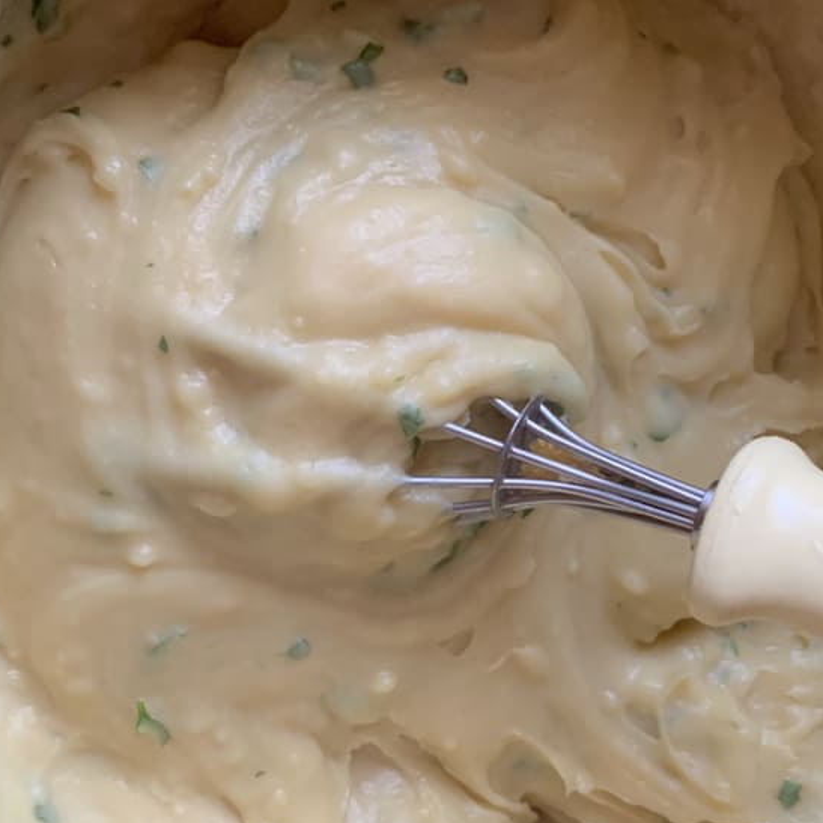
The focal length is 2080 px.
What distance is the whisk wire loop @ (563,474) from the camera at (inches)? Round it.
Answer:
13in
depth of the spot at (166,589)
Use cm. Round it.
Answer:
35cm
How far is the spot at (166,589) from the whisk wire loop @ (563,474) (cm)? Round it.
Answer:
7cm
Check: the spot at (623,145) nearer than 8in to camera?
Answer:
no
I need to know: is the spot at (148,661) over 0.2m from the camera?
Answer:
yes
